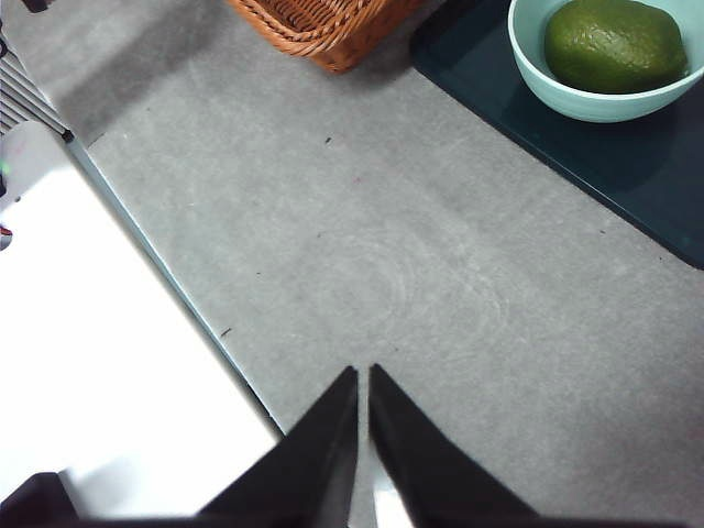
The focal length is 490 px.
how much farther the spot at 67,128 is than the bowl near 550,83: 16.1 cm.
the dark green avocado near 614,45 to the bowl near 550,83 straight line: 4.6 cm.
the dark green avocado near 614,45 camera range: 28.4 cm.
